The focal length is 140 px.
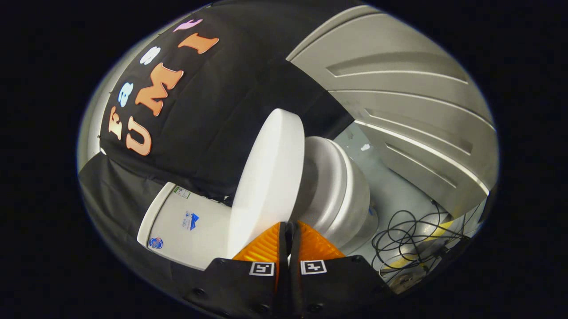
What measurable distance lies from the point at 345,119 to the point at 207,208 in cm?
113.9

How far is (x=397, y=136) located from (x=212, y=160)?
51.36 inches

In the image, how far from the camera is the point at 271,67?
0.793 m

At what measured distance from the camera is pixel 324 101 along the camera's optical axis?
102.9cm

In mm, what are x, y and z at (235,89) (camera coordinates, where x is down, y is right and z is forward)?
(-589, -373, 845)

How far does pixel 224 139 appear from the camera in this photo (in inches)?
42.32

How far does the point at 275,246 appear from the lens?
9.2 cm

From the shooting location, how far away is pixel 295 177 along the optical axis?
0.451 feet

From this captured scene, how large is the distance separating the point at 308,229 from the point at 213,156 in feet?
4.045

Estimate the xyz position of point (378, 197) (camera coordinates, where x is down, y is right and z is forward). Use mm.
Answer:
(164, 357, 464)

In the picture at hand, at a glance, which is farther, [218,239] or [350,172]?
[218,239]

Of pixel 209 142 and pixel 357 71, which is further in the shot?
pixel 209 142

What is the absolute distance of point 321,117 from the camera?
1118 millimetres

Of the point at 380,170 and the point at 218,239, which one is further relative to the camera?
the point at 380,170

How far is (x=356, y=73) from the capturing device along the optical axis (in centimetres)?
15.8

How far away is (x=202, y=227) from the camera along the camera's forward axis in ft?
1.165

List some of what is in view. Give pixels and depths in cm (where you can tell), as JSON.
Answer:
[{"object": "white tank", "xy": [187, 221], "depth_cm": 34.2}, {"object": "pale floor", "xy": [390, 186], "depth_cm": 44.8}, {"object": "white toilet lid", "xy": [266, 177]}]

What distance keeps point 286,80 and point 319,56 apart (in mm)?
867
